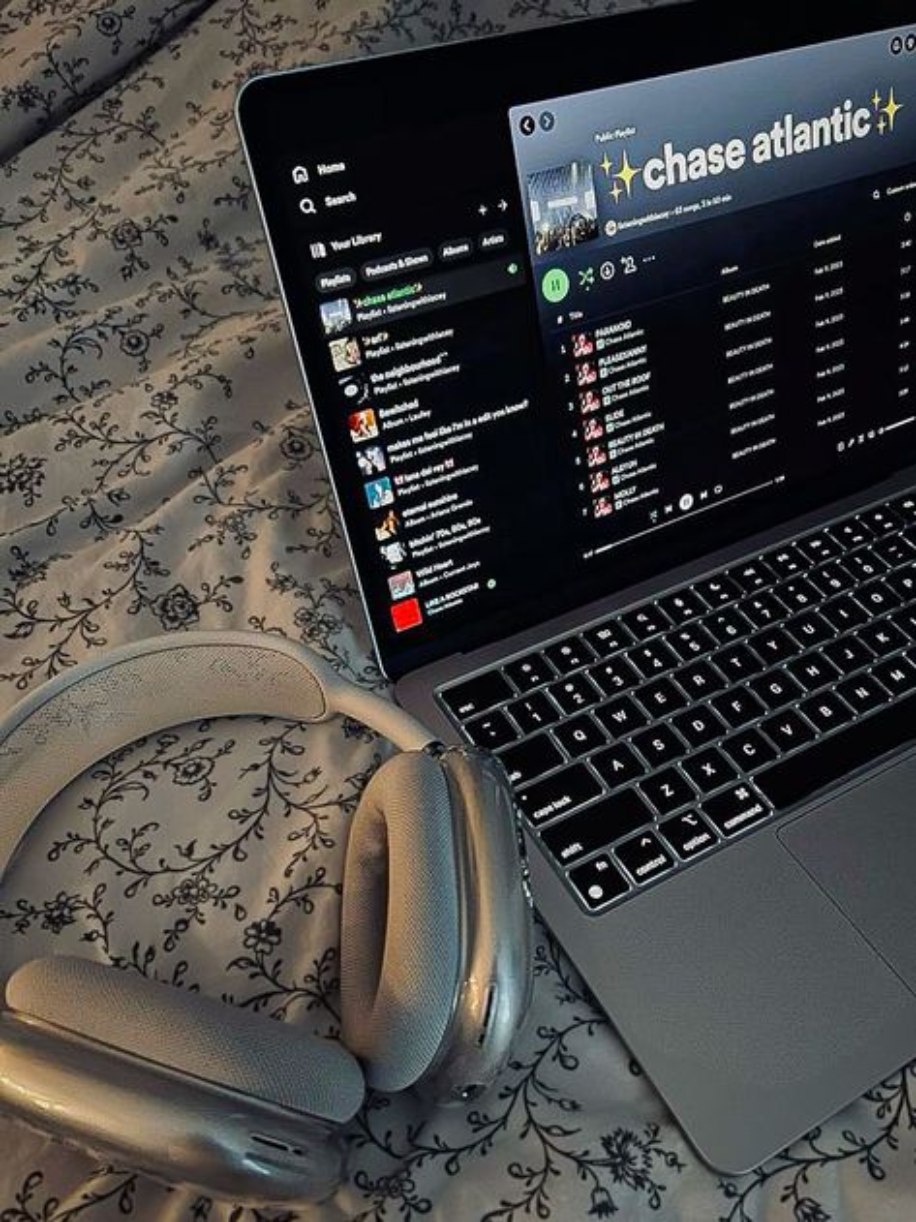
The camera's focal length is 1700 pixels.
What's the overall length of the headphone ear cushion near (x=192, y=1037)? around 9.1 cm
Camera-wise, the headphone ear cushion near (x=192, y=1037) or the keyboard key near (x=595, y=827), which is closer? the headphone ear cushion
